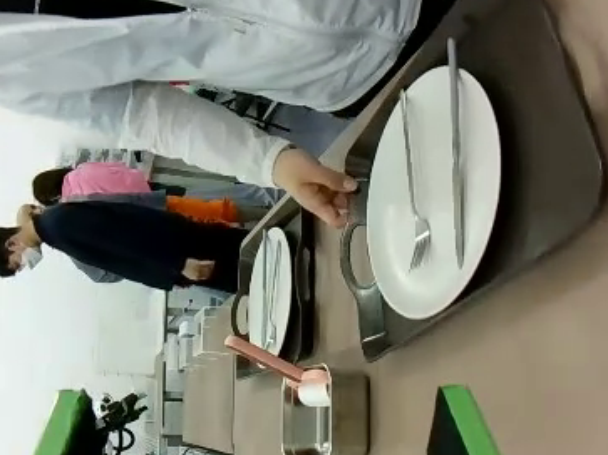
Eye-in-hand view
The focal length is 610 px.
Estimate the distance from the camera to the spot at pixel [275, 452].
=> 101.7 cm
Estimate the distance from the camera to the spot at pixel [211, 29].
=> 71.0 cm
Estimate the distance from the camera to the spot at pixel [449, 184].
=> 59.3 cm
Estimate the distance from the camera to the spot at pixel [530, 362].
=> 46.3 cm
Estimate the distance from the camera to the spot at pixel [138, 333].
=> 419.3 cm
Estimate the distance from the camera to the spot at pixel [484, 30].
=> 56.5 cm
